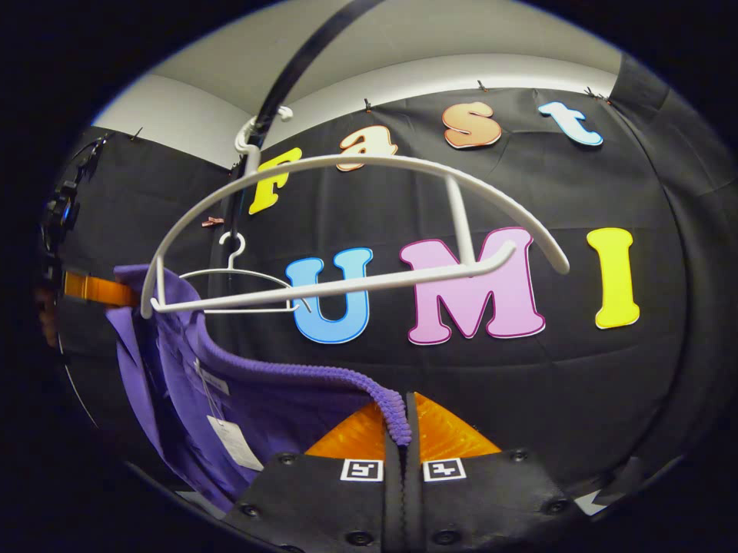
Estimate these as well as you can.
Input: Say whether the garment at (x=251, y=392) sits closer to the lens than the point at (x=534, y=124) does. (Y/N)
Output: Y
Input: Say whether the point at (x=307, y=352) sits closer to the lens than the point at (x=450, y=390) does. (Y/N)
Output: N
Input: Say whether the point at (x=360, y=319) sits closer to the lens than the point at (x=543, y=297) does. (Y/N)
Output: N
